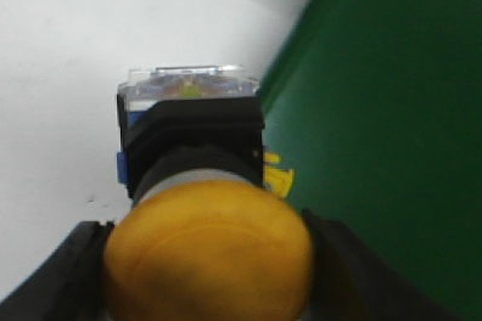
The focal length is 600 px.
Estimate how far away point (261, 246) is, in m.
0.102
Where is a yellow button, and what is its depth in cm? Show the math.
Location: (209, 263)
Edges: (105, 272), (312, 272)
Span in pixels = 312 - 105 = 207 px
True span ≈ 3.7 cm
Depth = focal length · true span / span in pixels = 600 · 3.7 / 207 = 10.7 cm
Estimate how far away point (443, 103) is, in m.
0.273
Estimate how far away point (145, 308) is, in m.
0.103
